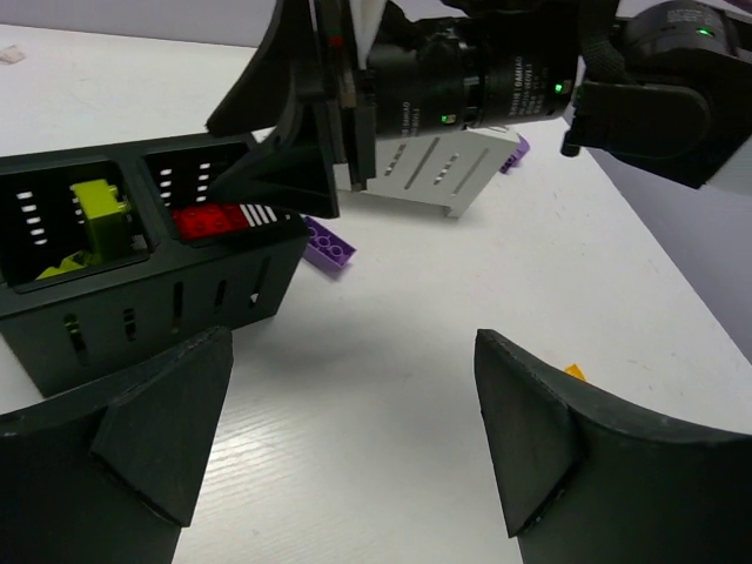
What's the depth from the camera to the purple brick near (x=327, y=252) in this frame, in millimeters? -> 468
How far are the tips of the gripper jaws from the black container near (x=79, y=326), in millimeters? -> 206
